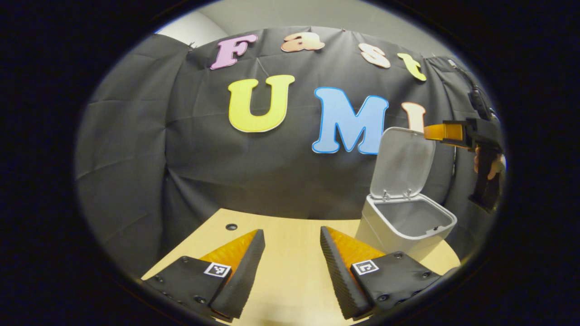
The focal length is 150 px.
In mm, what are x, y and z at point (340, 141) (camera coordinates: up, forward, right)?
(127, 634, 237)

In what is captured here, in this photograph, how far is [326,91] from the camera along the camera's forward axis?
59.8 centimetres

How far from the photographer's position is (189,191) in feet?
2.502

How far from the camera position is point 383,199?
1.079 ft

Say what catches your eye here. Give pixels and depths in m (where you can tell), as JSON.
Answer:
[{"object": "light wooden table", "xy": [290, 267], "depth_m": 0.378}, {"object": "white desktop bin", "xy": [408, 226]}]

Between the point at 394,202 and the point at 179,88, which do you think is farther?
the point at 179,88

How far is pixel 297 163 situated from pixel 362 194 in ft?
1.274

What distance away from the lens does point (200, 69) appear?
0.647 metres

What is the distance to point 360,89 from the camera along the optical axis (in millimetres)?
586

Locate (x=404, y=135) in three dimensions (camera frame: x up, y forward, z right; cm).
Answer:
(9.0, 28.1, 30.0)

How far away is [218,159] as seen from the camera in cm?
70.5

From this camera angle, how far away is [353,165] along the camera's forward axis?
0.650m

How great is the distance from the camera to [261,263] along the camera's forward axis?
389mm

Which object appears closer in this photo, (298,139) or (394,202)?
(394,202)

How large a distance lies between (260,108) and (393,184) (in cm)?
66.3

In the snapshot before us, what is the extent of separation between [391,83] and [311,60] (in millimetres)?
484

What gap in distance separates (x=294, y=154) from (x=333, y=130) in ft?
0.730

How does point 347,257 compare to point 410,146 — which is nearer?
point 347,257
